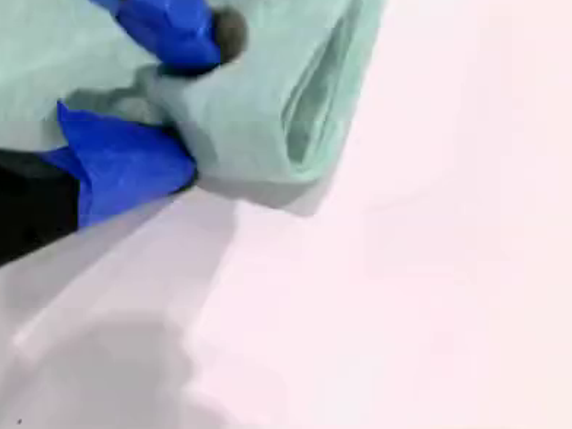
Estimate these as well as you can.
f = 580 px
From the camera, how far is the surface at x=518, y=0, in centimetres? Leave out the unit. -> 12.5
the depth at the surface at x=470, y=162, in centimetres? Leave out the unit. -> 12.4
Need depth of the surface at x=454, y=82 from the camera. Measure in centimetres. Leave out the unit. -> 12.8
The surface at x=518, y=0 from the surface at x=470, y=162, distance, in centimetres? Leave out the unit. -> 3.7
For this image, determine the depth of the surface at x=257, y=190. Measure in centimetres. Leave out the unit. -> 14.0
